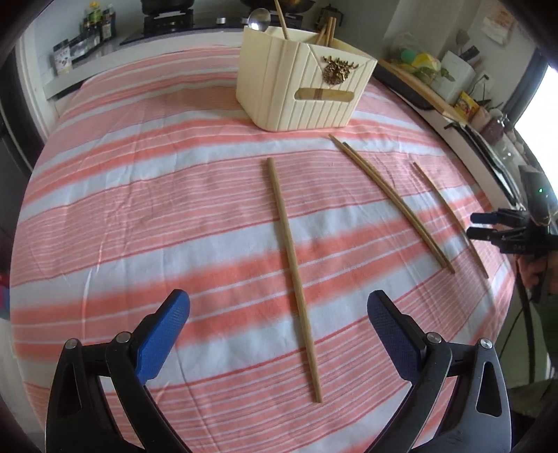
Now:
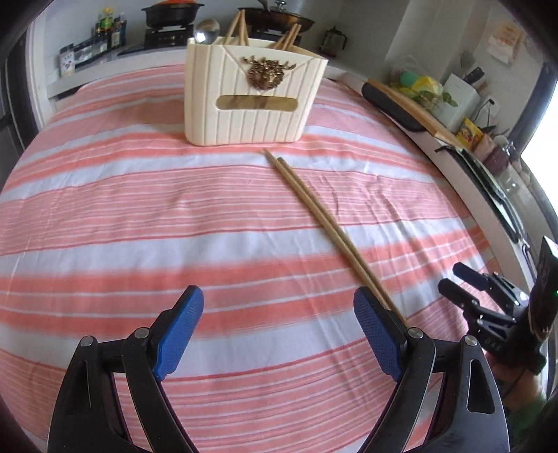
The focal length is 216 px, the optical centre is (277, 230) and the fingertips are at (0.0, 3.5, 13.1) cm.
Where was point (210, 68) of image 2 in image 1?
[295, 64]
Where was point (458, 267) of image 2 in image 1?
[475, 215]
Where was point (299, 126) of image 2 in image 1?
[351, 113]
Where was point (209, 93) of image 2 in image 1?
[290, 86]
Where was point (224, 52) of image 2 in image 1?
[309, 51]
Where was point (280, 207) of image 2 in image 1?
[360, 185]
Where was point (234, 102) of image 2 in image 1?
[309, 94]
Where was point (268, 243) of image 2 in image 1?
[363, 215]
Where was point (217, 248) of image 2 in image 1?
[332, 222]
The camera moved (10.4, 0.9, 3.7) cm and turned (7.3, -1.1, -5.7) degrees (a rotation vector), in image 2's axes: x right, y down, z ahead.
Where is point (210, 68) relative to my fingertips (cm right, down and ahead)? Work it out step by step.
Same point in image 1: (295, 64)
Lens distortion: too large to triangulate
Depth by eye ≈ 15.8 cm
Right of the camera ≈ -6.5 cm
Down from the camera ≈ -15.8 cm
Offset = (right, down, depth) - fingertips = (-6.5, -15.8, 15.8) - (0.0, 3.5, 13.1) = (-6.5, -19.3, 2.7) cm
Between the fingers? no
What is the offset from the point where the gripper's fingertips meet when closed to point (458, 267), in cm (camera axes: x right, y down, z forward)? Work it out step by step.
Same point in image 1: (475, 215)
Lens distortion: too large to triangulate
Depth by eye ≈ 19.3 cm
Right of the camera ≈ 22.4 cm
Down from the camera ≈ 4.6 cm
Offset = (right, down, depth) - fingertips = (22.4, 4.6, 19.3) - (0.0, 3.5, 13.1) = (22.4, 1.1, 6.2) cm
Between the fingers? no
